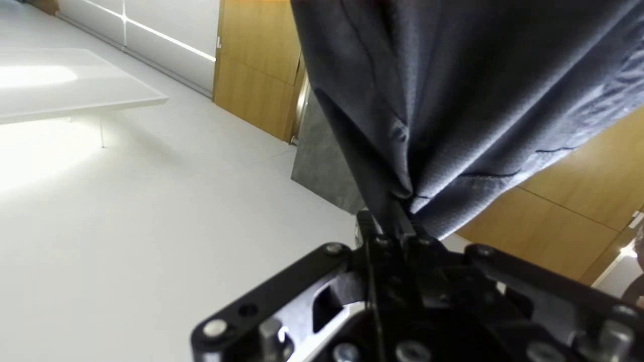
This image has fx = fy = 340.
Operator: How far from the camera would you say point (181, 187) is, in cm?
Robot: It's 221.6 cm away.
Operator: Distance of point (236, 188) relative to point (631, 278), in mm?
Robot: approx 2496 mm
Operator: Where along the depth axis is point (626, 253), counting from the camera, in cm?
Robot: 201.3 cm from the camera.
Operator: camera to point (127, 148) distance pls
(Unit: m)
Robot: Somewhere near 2.450 m.
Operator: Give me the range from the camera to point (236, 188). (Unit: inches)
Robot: Approximately 92.6 in.
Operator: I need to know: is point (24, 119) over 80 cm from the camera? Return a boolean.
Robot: true
